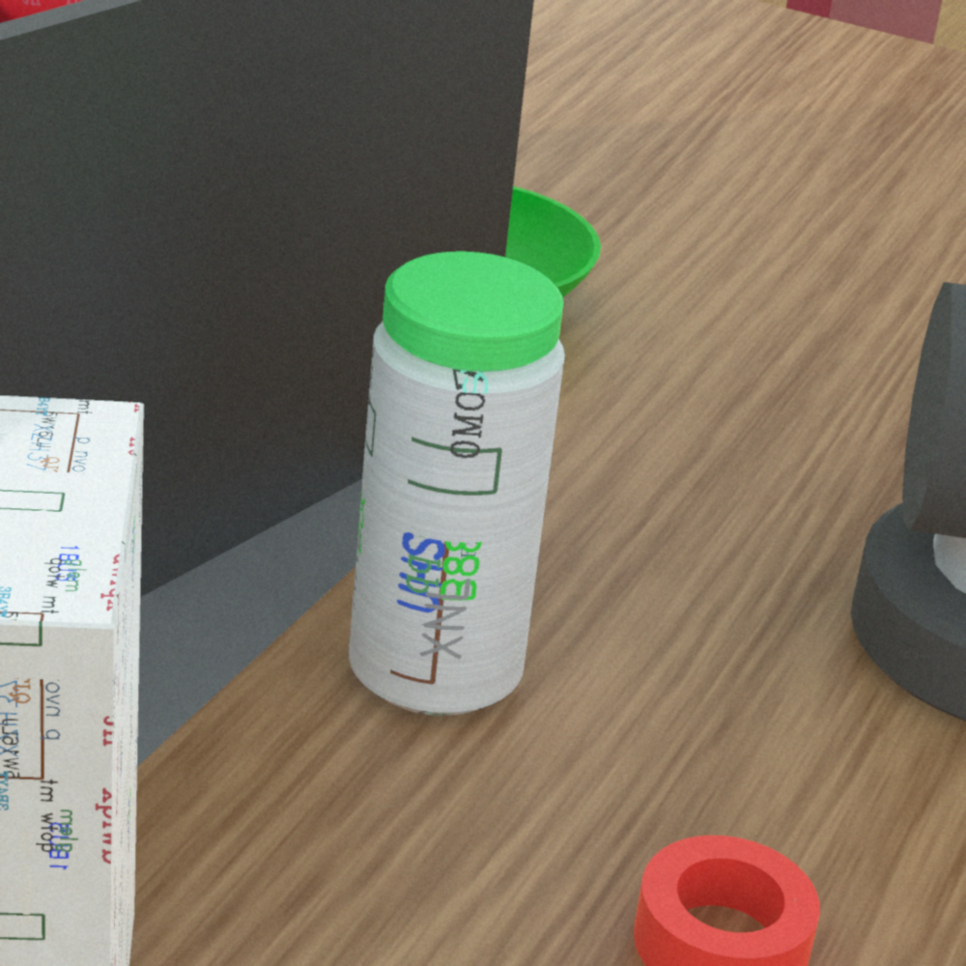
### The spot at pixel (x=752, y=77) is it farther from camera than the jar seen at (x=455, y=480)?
yes

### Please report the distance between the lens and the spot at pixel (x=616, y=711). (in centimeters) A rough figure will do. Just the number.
76

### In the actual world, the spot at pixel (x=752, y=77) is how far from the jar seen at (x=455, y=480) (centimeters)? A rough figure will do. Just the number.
65

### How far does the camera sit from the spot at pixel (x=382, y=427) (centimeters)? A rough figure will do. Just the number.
70

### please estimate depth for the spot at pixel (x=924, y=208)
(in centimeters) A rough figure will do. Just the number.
114

